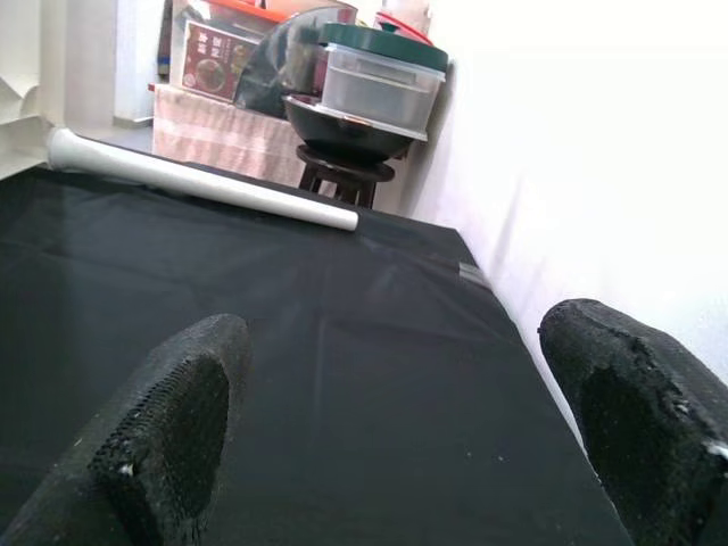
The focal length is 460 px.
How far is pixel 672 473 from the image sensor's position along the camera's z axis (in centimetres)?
6.3

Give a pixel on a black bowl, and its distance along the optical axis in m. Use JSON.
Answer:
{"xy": [342, 124], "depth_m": 1.092}

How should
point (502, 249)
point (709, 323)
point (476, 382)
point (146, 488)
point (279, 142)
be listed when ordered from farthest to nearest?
point (279, 142)
point (502, 249)
point (476, 382)
point (709, 323)
point (146, 488)

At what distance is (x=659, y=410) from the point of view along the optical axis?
67 millimetres

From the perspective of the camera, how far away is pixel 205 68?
1352mm

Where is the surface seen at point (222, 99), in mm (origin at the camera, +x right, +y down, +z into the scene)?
(-432, -510, 1392)

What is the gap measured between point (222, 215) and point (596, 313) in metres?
0.522

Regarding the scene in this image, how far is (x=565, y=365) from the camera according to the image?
8.9 cm

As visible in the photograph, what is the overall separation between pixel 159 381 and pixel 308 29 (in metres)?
1.489

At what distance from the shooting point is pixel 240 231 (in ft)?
1.718

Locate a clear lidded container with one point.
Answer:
(375, 79)

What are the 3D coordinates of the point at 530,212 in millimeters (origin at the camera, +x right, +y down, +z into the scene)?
(199, -66, 551)

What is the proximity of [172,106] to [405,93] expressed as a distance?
72.8cm

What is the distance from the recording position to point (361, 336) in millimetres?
391

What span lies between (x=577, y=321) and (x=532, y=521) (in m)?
0.233

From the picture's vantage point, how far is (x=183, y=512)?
0.223 feet

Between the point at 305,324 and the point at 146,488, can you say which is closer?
the point at 146,488

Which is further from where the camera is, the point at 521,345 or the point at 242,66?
the point at 242,66

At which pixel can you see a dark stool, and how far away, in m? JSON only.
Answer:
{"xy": [342, 172], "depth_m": 1.179}

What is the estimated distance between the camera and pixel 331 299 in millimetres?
434
